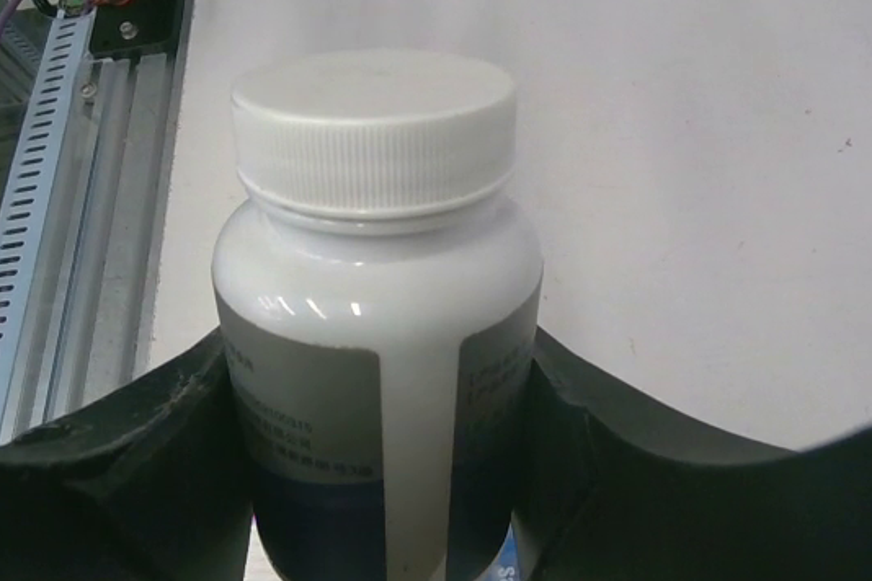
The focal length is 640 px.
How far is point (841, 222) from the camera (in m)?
0.335
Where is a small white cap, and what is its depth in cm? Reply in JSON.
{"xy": [351, 133], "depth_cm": 7.6}
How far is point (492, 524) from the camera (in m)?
0.108
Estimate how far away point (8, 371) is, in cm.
38.0
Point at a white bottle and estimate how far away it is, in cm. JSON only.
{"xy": [378, 266], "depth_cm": 8.3}
